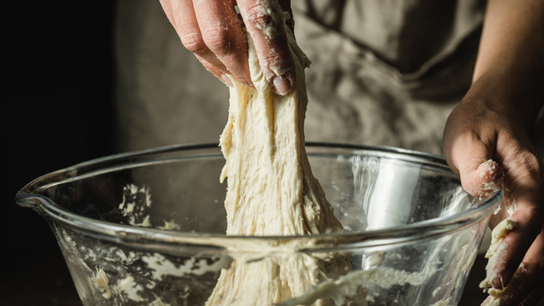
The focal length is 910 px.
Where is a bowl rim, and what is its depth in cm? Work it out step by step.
Position in the image: (222, 238)
Edge pixels: (18, 195), (496, 211)
Span in the image = √((496 − 18)² + (211 − 195)²) = 478 px
True span ≈ 27.6 cm
Depth = focal length × true span ÷ span in the image = 910 × 27.6 ÷ 478 = 52.5 cm
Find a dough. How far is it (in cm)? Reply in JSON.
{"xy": [271, 211], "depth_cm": 63.3}
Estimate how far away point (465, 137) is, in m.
0.647
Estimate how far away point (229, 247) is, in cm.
49.1
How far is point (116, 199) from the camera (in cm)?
67.7
